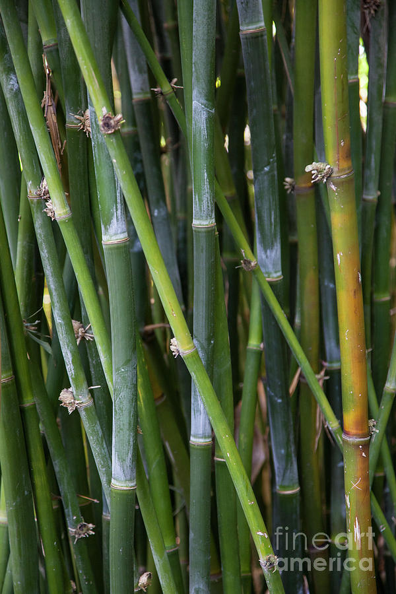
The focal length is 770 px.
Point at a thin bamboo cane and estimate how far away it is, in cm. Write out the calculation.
Location: (162, 281)
Endpoints: (63, 0), (281, 590)
Size in the image = √((281 − 63)² + (590 − 0)²) = 629 px
Physical size ≈ 95.0 cm
Depth = focal length × physical size / size in the image = 770 × 95.0 / 629 = 116.3 cm
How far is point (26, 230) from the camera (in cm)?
139.5
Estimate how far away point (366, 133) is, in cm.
158.3
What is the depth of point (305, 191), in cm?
149.4
